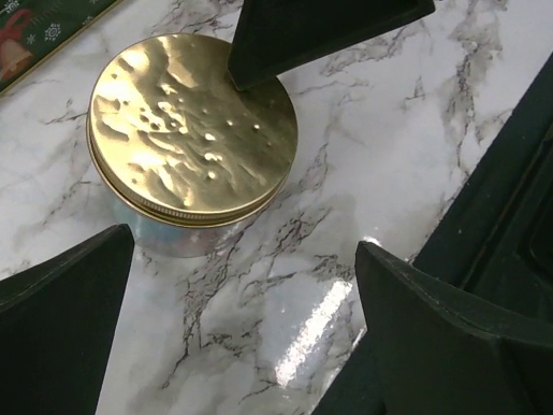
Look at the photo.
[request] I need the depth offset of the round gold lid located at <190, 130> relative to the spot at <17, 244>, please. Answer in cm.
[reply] -2.9
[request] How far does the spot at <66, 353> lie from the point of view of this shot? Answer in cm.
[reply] 10.2
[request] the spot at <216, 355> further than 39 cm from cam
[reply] Nope
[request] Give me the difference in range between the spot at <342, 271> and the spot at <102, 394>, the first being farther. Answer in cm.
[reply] 5.0
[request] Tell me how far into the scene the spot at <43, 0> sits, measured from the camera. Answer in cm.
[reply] 19.7
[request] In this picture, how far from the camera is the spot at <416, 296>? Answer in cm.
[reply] 9.4
